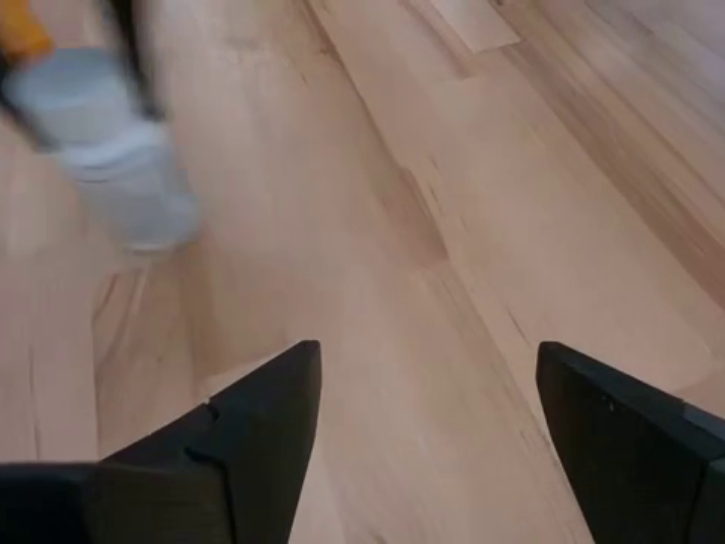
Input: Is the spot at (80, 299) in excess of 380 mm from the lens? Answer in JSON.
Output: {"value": false}
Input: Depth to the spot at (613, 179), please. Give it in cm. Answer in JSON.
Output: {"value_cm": 28}
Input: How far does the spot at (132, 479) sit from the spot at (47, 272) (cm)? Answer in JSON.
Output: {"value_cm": 28}
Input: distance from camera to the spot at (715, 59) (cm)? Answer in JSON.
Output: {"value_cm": 34}
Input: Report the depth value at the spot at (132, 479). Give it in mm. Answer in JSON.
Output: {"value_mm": 42}
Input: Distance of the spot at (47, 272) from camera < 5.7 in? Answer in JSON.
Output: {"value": false}
